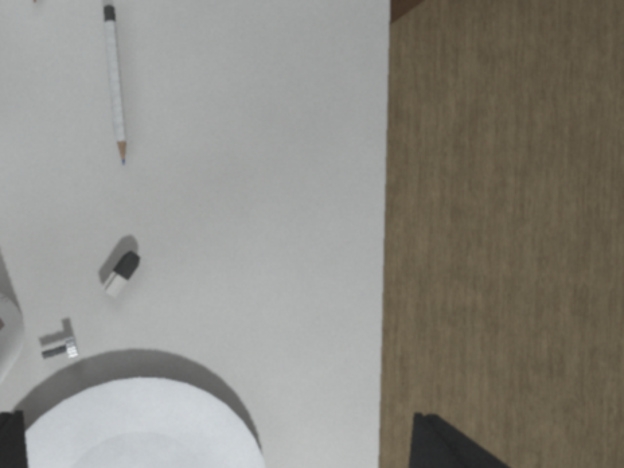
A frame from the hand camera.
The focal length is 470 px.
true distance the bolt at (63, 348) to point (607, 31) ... 2.120m.
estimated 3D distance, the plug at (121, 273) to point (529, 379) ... 1.741m.
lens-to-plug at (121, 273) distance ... 0.308m.
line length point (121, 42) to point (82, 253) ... 0.154m.
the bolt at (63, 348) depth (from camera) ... 0.293m.
